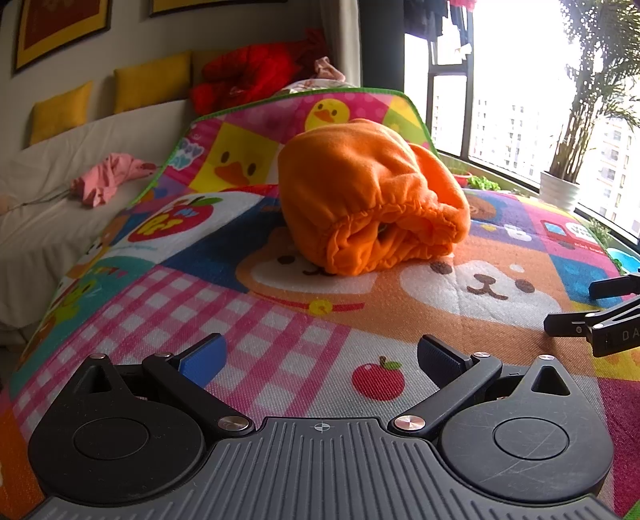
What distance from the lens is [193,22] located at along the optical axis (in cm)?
98.0

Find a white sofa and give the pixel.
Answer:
(48, 208)

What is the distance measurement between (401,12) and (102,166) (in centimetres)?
138.1

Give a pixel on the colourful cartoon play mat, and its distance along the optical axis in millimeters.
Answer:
(280, 340), 185 millimeters

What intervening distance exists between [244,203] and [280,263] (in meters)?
0.166

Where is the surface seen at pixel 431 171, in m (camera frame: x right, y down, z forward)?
(0.117, -0.098, 0.292)

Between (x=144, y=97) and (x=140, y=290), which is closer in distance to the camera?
(x=140, y=290)

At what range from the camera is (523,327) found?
0.187 metres

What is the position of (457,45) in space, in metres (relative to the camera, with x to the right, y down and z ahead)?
(1.345, -2.148, 2.125)

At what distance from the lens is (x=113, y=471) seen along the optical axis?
3.8 cm

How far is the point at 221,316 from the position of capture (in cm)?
20.2

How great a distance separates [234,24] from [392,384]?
5.092 feet

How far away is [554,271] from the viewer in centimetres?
25.3

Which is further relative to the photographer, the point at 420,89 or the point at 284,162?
the point at 420,89

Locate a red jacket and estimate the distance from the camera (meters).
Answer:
(248, 76), 0.920 meters

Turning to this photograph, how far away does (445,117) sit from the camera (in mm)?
2819

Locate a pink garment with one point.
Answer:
(108,178)

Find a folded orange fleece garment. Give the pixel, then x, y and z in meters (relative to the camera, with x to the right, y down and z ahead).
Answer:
[368, 200], at (0.035, -0.047, 0.215)

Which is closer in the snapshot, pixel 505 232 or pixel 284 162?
pixel 284 162

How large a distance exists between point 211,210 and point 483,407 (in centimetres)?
37.7

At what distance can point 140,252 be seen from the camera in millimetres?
284

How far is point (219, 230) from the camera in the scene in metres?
0.324
